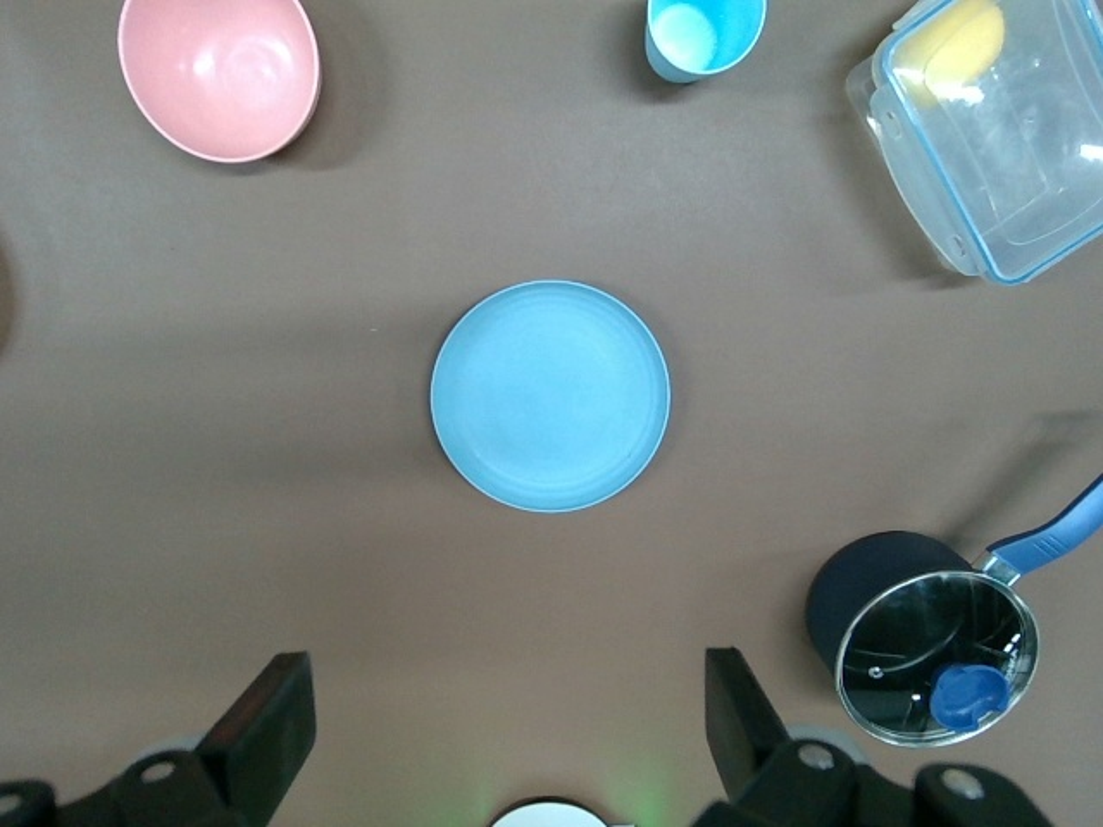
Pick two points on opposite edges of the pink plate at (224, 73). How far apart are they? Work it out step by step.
Physical size ≈ 13.1 cm
Endpoints: (126, 80), (319, 80)
Size in pixels = 319 − 126 = 193 px
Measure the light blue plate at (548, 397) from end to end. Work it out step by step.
Physical size ≈ 20.4 cm
Endpoints: (431, 396), (669, 396)
Size in pixels = 669 − 431 = 238 px
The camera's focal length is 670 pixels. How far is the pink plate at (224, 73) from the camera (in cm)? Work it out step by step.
Distance = focal length × physical size / size in pixels = 670 × 13.1 / 193 = 45.5 cm
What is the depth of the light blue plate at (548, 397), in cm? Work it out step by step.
Distance = focal length × physical size / size in pixels = 670 × 20.4 / 238 = 57.4 cm
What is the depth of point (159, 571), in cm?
61.8
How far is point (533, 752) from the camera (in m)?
0.67
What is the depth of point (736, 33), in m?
0.49
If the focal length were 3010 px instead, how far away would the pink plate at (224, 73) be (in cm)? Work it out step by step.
Distance = focal length × physical size / size in pixels = 3010 × 13.1 / 193 = 204.3 cm
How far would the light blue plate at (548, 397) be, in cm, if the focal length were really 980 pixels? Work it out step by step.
Distance = focal length × physical size / size in pixels = 980 × 20.4 / 238 = 84.0 cm
